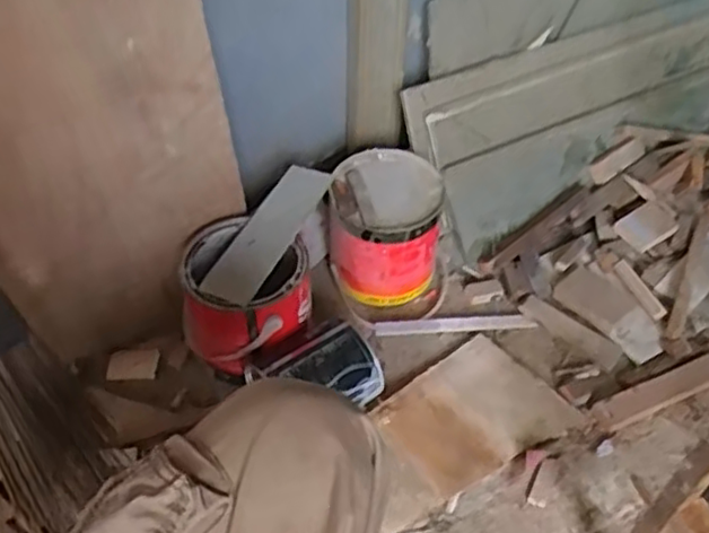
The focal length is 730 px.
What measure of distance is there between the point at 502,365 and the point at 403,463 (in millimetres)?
194

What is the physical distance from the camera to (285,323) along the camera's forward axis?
84.4 cm

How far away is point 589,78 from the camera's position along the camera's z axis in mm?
1117

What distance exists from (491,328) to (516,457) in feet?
0.63

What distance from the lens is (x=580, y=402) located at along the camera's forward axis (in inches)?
34.99

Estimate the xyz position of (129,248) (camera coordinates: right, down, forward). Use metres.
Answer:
(-0.282, -0.022, 0.911)

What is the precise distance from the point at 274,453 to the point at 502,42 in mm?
838

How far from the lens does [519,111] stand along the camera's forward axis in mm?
1064

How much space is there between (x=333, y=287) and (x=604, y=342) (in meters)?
0.38

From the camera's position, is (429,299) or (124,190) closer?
(124,190)

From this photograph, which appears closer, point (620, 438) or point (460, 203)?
point (620, 438)

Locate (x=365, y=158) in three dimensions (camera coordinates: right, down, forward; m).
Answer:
(0.014, -0.145, 0.978)

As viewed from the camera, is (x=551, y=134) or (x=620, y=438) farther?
(x=551, y=134)

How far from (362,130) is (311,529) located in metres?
0.74

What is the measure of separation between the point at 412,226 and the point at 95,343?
44.0 cm

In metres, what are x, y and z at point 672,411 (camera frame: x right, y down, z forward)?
(0.386, 0.176, 0.884)

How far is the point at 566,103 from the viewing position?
1095 millimetres

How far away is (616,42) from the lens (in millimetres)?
1148

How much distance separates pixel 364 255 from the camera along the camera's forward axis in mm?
934

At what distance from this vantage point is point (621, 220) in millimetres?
1082

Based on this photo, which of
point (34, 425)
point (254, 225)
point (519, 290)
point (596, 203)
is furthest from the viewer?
point (596, 203)

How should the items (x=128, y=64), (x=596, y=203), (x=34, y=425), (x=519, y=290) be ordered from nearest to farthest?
(x=34, y=425) < (x=128, y=64) < (x=519, y=290) < (x=596, y=203)

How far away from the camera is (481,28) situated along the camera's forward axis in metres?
1.03
